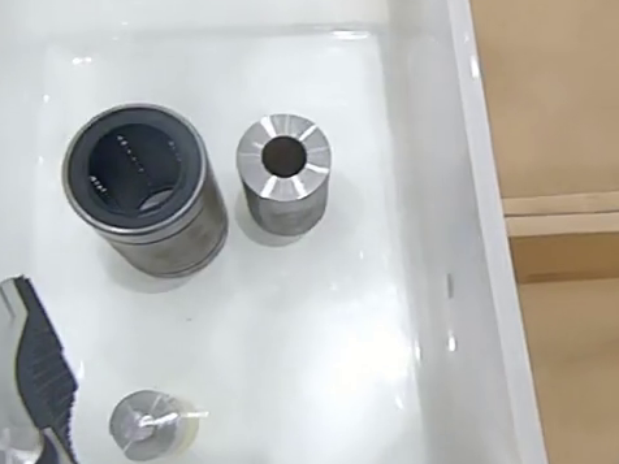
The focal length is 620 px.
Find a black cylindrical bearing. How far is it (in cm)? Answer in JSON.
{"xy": [134, 176], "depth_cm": 26.4}
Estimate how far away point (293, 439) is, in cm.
26.9
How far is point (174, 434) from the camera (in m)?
0.239
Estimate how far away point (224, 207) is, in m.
0.279
